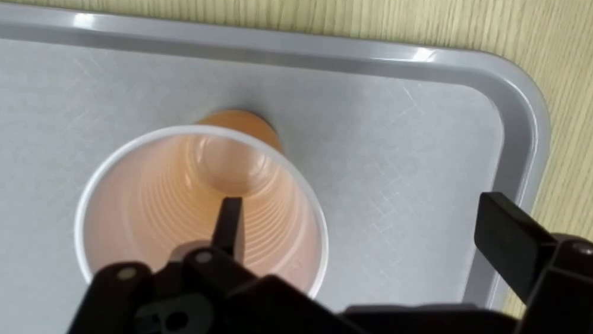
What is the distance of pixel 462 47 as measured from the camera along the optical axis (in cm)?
25.7

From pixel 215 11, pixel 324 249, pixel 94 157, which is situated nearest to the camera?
pixel 324 249

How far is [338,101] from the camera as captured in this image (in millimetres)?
263

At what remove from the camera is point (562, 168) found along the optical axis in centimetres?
28.6

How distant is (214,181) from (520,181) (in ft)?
0.619

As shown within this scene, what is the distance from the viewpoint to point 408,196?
28.5cm

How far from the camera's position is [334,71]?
257mm

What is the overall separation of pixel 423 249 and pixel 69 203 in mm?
236

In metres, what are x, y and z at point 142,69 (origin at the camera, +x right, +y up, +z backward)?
(-0.091, 0.057, -0.252)

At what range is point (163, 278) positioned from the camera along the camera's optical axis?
4.38 inches

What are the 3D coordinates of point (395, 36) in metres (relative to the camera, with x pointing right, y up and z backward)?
(0.057, 0.076, -0.254)

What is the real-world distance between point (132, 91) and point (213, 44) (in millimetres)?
60

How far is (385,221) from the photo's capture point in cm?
29.0

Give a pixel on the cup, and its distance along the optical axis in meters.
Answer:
[132, 210], 0.192 meters

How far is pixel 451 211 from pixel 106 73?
9.17 inches

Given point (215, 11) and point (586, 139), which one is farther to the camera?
point (586, 139)

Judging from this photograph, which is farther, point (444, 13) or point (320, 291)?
point (320, 291)

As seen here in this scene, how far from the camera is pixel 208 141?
26.7cm
